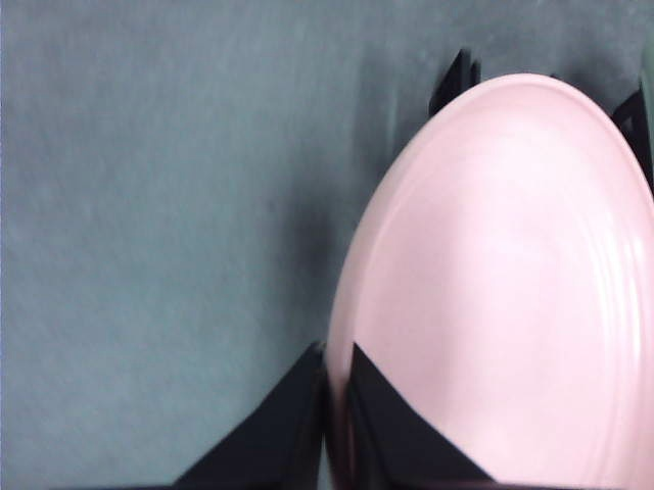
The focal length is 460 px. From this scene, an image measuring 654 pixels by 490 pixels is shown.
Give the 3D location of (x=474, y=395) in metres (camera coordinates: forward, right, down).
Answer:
(0.182, 0.055, 0.059)

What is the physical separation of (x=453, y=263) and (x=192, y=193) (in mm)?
264

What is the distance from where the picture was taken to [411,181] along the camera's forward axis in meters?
0.162

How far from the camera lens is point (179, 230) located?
14.67 inches

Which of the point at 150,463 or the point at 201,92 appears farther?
the point at 201,92

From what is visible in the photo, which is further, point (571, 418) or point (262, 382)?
point (262, 382)

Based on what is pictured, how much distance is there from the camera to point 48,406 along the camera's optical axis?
32.3cm

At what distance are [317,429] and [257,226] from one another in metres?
0.293

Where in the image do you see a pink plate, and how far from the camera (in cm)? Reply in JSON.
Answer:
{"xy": [511, 297], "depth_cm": 19.7}

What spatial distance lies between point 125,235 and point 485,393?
29.6 centimetres

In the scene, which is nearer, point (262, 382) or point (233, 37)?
point (262, 382)

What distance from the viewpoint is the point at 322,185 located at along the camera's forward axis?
15.75 inches

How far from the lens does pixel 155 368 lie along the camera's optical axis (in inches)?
13.38

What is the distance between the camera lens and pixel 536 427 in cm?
19.7

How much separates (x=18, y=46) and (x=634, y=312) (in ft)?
1.645

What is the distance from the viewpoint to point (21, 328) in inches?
13.22

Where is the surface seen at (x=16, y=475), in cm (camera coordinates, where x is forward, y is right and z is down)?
(30.7, -21.2, 15.3)

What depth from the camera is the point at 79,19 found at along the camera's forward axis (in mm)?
419
